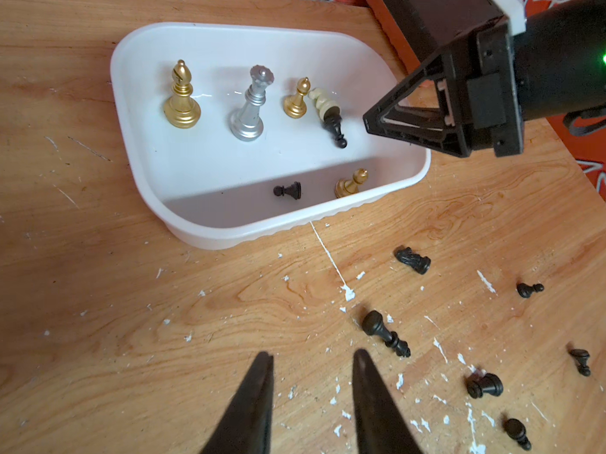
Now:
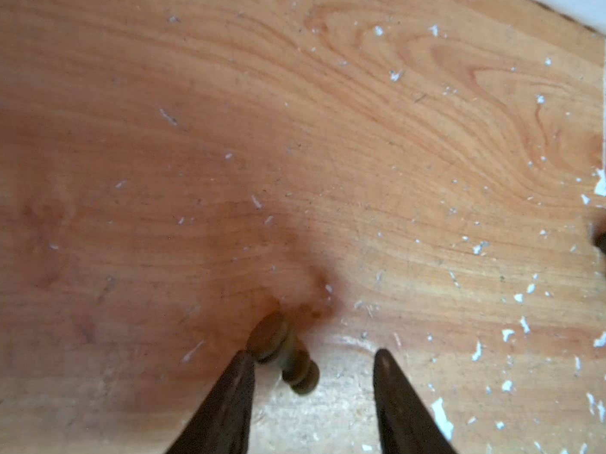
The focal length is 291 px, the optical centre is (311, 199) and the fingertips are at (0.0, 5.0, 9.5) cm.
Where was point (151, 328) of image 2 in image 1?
out of view
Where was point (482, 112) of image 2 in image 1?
[254, 313]
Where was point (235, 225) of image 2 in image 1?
out of view
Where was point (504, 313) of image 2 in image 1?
[329, 419]
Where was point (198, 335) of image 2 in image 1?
out of view
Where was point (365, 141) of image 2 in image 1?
[186, 390]
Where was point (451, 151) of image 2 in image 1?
[245, 351]
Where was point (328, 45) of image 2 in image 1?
[137, 354]
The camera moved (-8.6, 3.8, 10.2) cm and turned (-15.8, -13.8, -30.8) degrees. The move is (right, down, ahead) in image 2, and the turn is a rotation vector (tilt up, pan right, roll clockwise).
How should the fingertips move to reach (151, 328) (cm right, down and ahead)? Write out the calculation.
Same point in image 1: out of view, so can't triangulate
Depth by eye ≈ 9.5 cm
Right of the camera ≈ -5.2 cm
Down from the camera ≈ 3.9 cm
Offset = (right, down, depth) - fingertips = (-5.2, 3.9, 9.5) - (0.0, 5.0, 9.5) = (-5.2, -1.1, 0.0) cm
Between the fingers? no
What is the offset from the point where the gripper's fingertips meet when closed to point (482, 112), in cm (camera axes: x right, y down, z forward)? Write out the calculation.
Same point in image 1: (254, 313)
Lens distortion: small
Without the rotation = (254, 313) rotated by (15.8, 13.8, 30.8) degrees = (297, 205)
Disparity in x = 297 - 482 = -185 px
Pixels from centre = 297 - 311 = -14 px
Depth = (focal length × move right - pixels from centre × move ahead) / disparity = (291 × (-8.6) - (-14) × 10.2) / (-185) = (-2502.6 - (-142.8)) / (-185) = -2359.8 / (-185) = 12.8 cm
Right of the camera ≈ 7.6 cm
Down from the camera ≈ -3.6 cm
Offset = (right, down, depth) - fingertips = (7.6, -3.6, 12.8) - (0.0, 5.0, 9.5) = (7.6, -8.6, 3.3) cm
Between the fingers? no
